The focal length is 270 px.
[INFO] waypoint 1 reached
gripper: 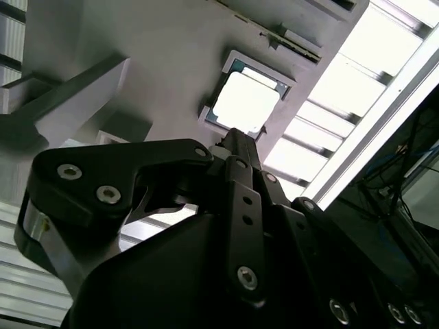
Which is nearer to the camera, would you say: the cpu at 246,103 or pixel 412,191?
The cpu at 246,103
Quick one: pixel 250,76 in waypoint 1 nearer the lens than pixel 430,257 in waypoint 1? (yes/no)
Yes
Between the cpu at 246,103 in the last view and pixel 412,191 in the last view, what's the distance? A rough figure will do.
1.25 m
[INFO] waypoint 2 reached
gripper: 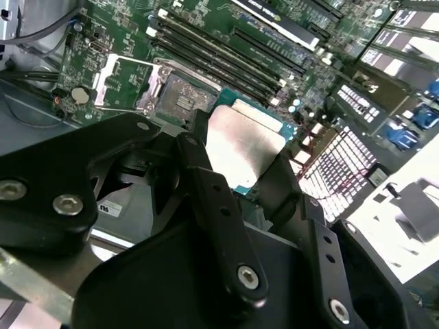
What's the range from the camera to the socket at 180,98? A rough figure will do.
0.32 m
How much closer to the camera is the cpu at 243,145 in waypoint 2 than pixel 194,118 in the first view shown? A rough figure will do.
0.08 m
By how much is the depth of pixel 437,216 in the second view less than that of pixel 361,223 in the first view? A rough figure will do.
1.16 m
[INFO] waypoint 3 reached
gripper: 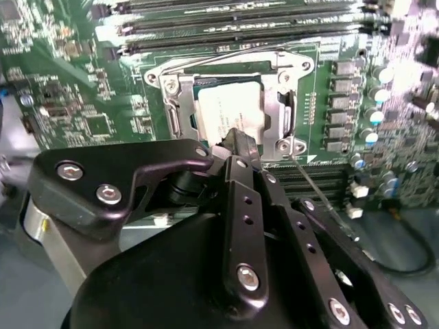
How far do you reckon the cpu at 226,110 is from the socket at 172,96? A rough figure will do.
0.04 m
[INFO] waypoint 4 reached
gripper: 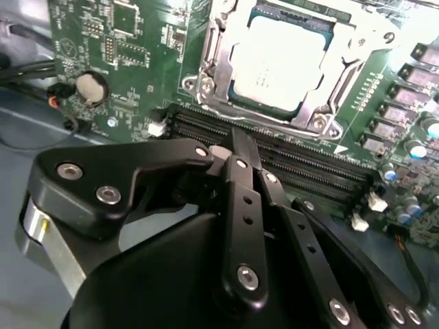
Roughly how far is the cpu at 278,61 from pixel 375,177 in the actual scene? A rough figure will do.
0.10 m
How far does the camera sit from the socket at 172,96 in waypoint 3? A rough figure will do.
0.17 m
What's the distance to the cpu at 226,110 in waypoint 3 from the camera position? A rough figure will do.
0.17 m
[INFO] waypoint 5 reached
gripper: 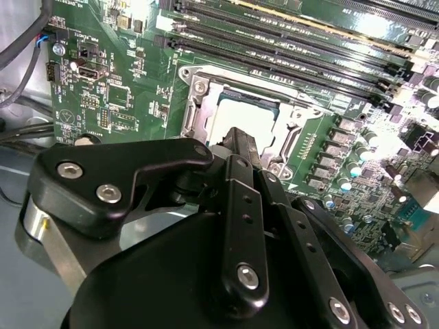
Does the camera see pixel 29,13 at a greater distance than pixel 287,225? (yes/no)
Yes
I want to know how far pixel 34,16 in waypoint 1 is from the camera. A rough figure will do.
0.20 m
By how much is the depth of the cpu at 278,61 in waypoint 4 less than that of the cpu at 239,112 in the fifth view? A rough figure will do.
0.04 m
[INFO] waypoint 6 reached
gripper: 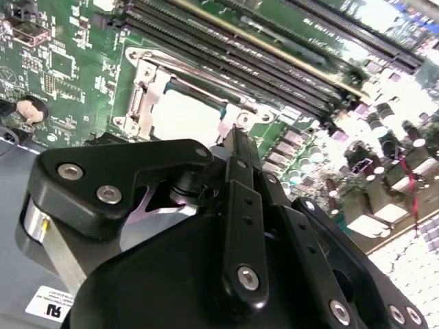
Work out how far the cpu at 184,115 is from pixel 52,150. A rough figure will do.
0.12 m
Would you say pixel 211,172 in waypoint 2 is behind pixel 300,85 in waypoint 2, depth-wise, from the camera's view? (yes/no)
No
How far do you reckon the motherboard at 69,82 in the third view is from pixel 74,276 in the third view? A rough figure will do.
0.15 m
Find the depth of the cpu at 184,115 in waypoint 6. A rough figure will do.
0.19 m
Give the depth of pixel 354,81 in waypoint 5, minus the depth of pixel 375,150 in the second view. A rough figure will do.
-0.06 m
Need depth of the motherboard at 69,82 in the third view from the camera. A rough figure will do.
0.17 m
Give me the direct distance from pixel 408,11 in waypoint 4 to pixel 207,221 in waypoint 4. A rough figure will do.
0.13 m
